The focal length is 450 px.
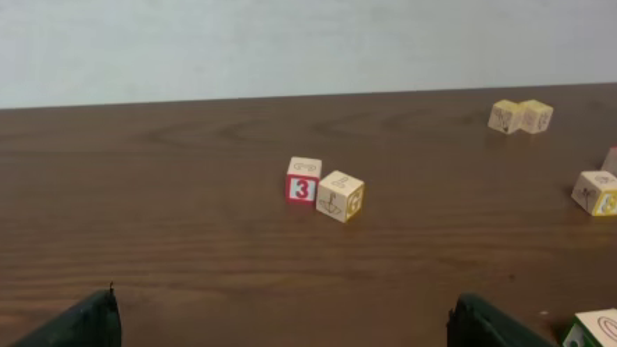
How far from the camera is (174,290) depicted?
321mm

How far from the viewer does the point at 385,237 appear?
388 mm

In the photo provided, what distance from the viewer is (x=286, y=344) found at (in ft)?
0.953

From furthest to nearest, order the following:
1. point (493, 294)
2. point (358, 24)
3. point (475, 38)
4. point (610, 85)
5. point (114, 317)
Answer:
point (610, 85), point (475, 38), point (358, 24), point (493, 294), point (114, 317)

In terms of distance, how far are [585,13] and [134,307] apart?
28.45 inches

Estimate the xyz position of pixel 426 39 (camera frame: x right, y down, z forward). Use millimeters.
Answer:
(166, -188, 636)

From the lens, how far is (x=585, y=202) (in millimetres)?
438

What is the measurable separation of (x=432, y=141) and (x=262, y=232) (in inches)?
10.16

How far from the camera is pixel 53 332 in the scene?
7.2 cm

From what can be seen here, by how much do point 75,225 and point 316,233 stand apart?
20.3 centimetres

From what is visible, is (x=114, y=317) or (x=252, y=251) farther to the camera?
(x=252, y=251)

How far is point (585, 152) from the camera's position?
0.539 metres

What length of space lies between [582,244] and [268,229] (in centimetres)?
26.9

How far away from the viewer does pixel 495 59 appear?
0.680m

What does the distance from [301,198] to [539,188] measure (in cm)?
24.6

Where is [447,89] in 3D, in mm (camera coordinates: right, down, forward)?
(208, -126, 684)

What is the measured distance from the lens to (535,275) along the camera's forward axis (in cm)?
36.1

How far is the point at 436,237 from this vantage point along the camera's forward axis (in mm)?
393

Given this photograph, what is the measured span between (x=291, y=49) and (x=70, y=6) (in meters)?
0.273

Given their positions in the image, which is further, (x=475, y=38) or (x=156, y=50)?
(x=475, y=38)

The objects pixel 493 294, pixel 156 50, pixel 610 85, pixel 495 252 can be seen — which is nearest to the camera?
pixel 493 294

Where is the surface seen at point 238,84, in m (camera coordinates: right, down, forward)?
(-0.094, -0.121, 0.603)

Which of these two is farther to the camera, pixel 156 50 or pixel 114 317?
pixel 156 50
